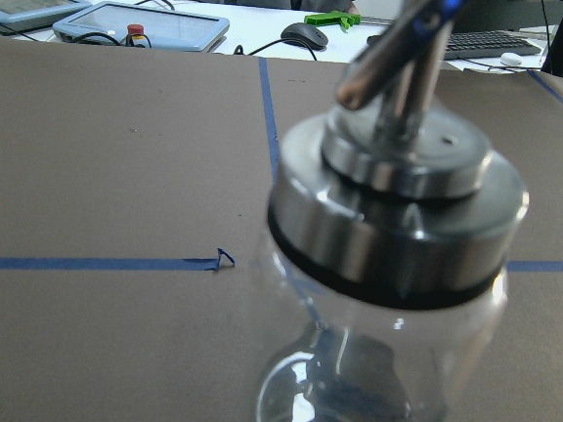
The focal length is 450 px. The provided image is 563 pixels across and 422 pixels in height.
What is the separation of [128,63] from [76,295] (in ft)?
1.225

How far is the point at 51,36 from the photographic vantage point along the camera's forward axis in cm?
86.6

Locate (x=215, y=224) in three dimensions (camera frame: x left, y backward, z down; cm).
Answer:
(4.8, -32.9, 1.0)

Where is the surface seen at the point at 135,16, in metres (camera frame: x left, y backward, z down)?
(0.308, -0.944, -0.412)

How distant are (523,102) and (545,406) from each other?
463mm

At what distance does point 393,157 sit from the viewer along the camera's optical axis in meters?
0.092

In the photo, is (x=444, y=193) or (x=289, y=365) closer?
(x=444, y=193)

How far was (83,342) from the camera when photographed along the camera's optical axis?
0.790ft

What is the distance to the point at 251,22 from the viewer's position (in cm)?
108.3

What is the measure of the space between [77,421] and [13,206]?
0.178 metres

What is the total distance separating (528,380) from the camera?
252 mm

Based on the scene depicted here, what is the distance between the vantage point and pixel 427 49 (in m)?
0.082

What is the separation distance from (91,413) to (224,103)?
352 mm

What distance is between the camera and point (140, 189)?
351 millimetres

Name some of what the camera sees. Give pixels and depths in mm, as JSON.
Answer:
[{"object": "bottle", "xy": [388, 261], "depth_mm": 96}]

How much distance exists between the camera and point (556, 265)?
0.334 meters

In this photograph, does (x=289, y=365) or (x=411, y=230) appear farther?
(x=289, y=365)

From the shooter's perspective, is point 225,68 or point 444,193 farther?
point 225,68
